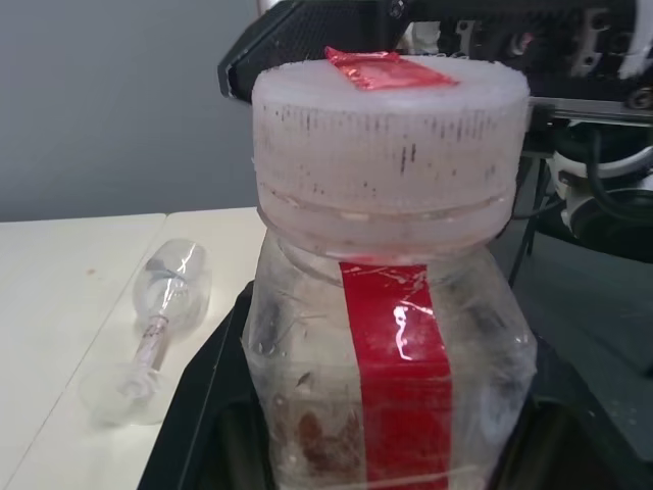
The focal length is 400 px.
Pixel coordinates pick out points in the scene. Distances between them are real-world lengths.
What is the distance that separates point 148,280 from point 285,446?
37.4 cm

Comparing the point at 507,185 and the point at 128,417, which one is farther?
the point at 128,417

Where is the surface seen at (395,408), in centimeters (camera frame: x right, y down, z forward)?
(1.0, 2.3, 5.7)

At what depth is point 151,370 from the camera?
1.162ft

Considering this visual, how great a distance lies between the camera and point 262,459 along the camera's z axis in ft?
0.209

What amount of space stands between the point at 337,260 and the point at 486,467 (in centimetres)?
4.1

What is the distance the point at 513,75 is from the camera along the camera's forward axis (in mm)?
63

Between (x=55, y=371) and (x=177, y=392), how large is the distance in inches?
15.15

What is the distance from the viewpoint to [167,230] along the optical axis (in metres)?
0.576

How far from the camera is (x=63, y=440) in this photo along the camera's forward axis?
12.11 inches

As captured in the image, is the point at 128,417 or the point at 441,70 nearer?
the point at 441,70

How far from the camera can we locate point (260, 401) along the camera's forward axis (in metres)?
0.062

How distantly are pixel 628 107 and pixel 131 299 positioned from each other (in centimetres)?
46.8

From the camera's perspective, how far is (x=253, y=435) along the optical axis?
0.062 meters

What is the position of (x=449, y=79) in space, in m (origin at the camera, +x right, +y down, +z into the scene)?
(0.019, -0.025, 0.061)

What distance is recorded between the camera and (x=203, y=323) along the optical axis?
1.358 ft

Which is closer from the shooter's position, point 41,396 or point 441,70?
point 441,70

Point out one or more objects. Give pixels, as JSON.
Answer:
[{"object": "wine glass", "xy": [165, 311]}]
